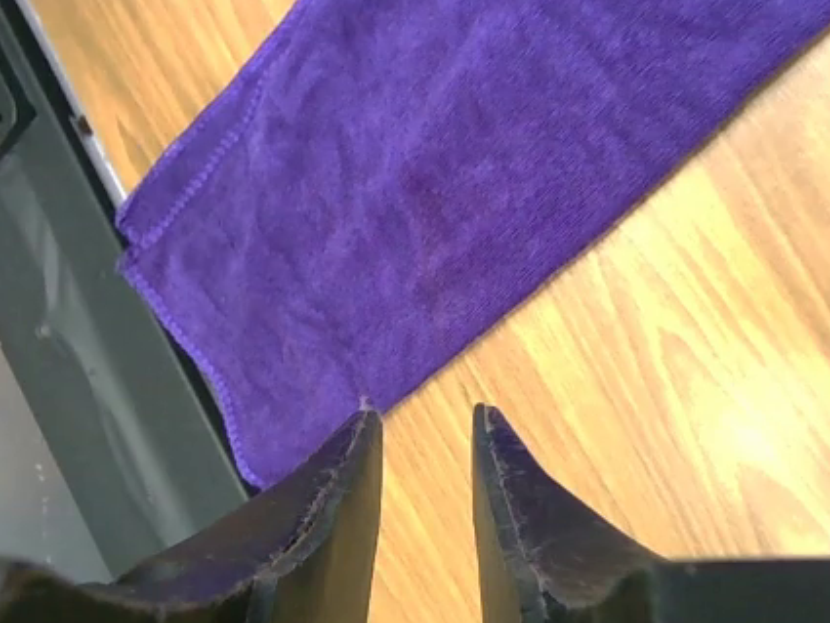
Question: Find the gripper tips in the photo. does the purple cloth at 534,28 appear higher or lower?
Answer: In the photo, the purple cloth at 534,28 appears higher than the gripper tips.

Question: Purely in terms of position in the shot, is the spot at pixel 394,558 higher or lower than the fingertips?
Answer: The spot at pixel 394,558 is lower in the shot.

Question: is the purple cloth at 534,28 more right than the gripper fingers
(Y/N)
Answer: Y

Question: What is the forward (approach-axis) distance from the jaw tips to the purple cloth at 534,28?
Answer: I'd say 13.7 cm.

